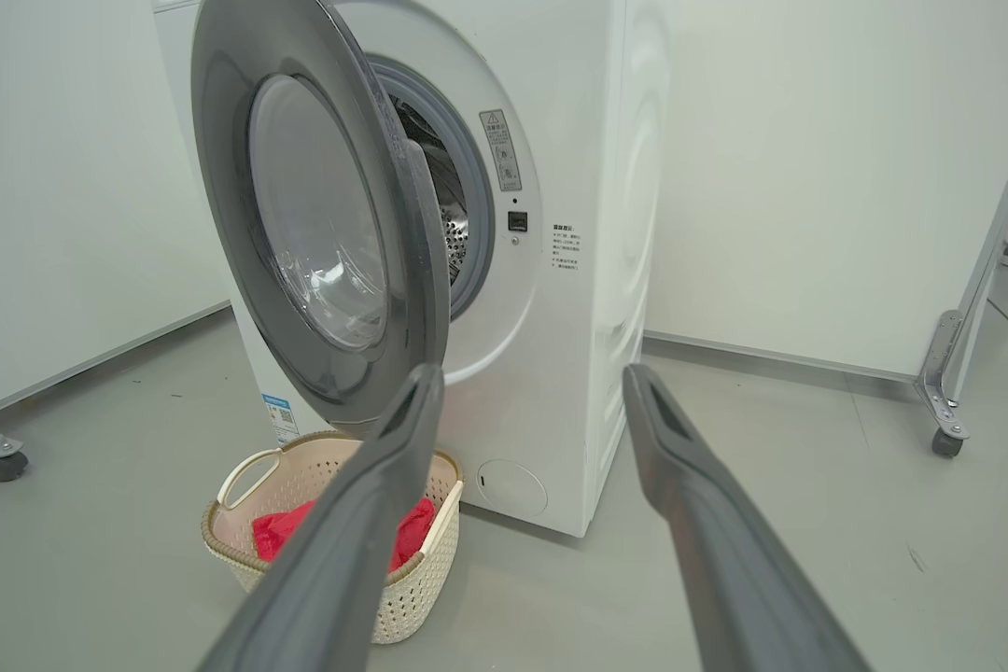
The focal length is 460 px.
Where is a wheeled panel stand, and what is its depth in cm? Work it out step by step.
Location: (952, 432)
Endpoints: (938, 321), (944, 456)
Size in the image = √((944 − 938)² + (456 − 321)²) = 135 px
True size ≈ 24.7 cm
Depth = focal length × true size / size in the image = 460 × 24.7 / 135 = 84.2 cm
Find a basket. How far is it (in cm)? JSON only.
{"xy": [310, 460], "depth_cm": 65.6}
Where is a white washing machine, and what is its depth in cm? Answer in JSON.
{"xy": [512, 206], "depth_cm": 46.4}
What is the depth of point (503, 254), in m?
0.494
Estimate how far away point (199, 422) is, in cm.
92.9
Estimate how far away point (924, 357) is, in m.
0.861
